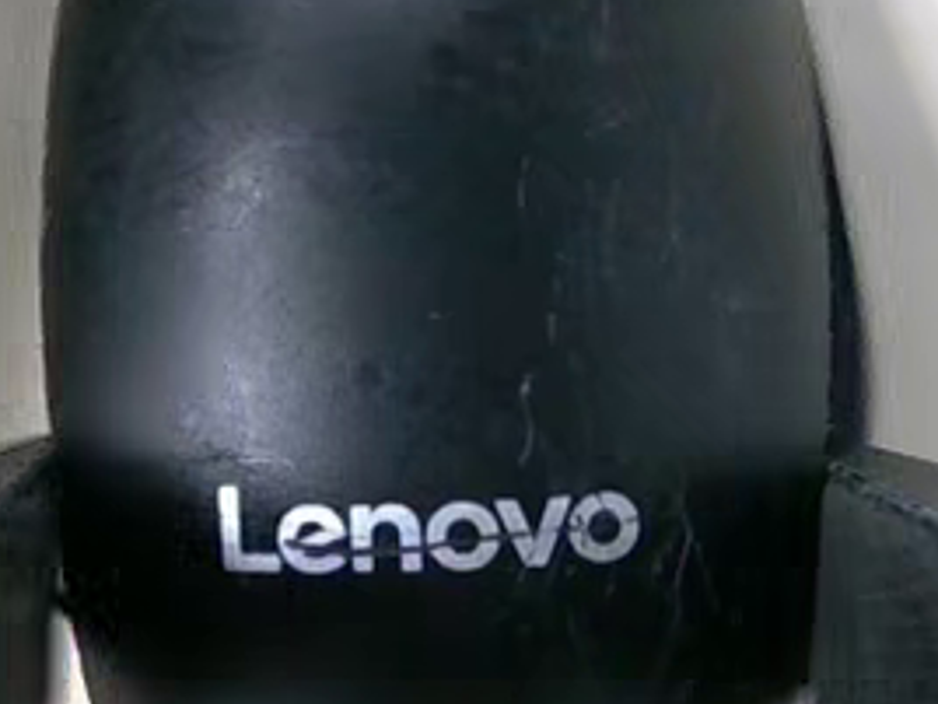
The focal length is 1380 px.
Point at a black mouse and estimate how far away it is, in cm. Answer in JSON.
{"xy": [439, 225], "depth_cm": 8.5}
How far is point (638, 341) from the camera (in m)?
0.08
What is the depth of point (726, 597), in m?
0.09
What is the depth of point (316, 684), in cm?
8.3
